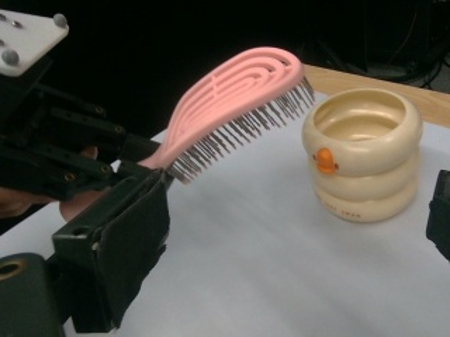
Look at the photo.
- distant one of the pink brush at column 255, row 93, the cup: The cup.
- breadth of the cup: 9.3 cm.
